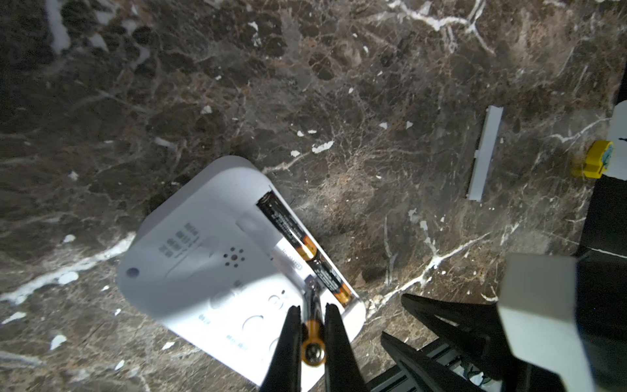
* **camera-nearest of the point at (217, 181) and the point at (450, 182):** The point at (217, 181).
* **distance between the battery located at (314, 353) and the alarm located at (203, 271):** 56 millimetres.
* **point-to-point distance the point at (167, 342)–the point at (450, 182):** 278 millimetres.
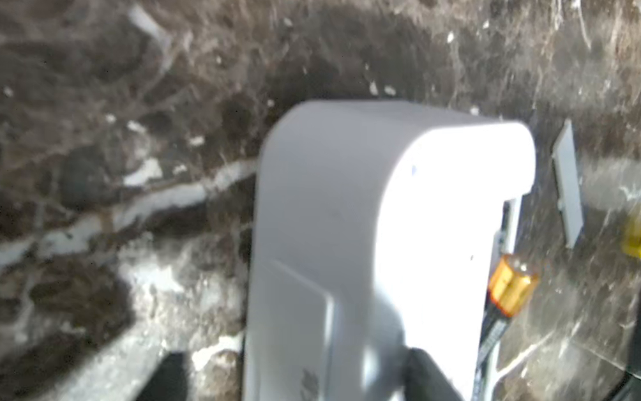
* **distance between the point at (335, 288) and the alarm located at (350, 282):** 5 millimetres.
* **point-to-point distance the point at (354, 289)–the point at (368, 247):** 10 millimetres.
